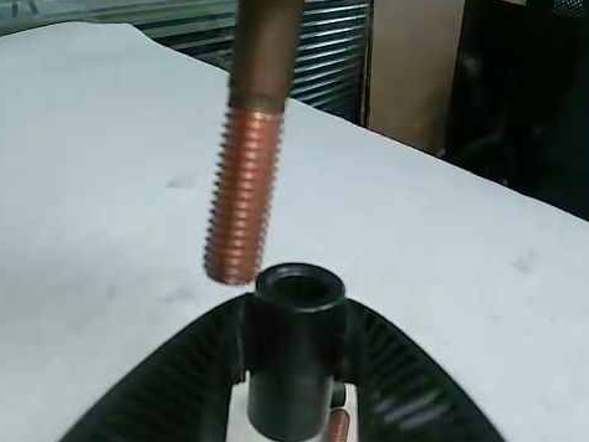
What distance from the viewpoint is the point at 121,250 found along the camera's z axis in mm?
344

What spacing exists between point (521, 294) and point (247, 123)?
0.286m

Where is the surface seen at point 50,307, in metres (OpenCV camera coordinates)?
(-0.129, 0.046, 0.300)

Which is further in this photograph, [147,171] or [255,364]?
[147,171]

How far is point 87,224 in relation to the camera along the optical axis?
1.179ft

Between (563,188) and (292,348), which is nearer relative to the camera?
(292,348)

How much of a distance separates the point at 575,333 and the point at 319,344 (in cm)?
24.0

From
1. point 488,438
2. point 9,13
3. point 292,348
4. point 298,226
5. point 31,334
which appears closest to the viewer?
point 488,438

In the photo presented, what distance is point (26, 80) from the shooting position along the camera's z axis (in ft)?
1.757

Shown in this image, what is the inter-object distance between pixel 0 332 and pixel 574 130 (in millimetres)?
402

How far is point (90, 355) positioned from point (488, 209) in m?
0.283

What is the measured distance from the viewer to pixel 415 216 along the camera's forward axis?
39.1cm

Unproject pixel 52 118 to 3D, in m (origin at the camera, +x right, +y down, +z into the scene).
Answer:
(-0.200, -0.085, 0.469)

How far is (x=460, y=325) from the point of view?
1.008 ft

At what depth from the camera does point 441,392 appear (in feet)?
0.323

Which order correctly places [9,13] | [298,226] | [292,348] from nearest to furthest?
[292,348], [298,226], [9,13]

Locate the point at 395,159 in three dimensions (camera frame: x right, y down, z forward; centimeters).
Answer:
(8.3, -5.0, 45.8)

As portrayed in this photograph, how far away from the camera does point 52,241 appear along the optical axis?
13.49 inches

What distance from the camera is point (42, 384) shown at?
0.260 m

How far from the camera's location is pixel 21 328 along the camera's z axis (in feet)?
0.939

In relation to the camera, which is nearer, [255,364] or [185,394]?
[185,394]

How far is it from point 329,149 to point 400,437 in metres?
0.388
